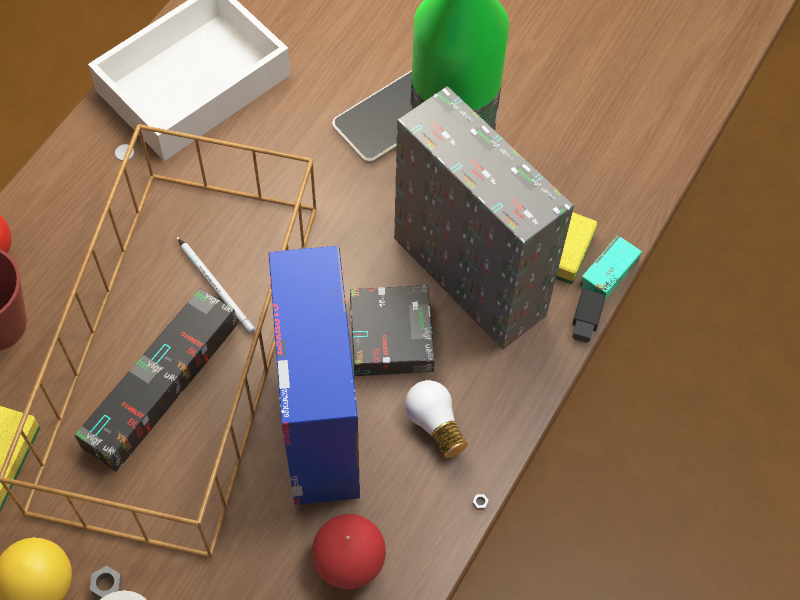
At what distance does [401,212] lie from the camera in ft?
4.271

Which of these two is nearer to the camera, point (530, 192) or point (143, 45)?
point (530, 192)

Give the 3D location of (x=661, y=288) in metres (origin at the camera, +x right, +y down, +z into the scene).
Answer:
(0.470, -0.021, 2.347)

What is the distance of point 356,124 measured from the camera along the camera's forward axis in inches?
55.91

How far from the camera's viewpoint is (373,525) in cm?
116.6

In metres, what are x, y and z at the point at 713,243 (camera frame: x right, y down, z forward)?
(0.575, -0.104, 2.393)

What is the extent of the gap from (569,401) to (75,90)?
1128mm

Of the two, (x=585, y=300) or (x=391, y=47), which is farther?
(x=391, y=47)

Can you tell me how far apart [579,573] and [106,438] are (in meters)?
1.091

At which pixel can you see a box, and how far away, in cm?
(478, 216), 116.0 cm

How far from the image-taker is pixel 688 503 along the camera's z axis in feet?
7.070

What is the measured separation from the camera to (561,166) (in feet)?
4.621

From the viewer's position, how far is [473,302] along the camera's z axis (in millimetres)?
1289

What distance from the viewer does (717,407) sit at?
2.238 metres

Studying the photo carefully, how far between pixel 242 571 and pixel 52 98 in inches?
61.71

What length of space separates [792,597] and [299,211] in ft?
3.985

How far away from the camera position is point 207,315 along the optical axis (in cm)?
127.6
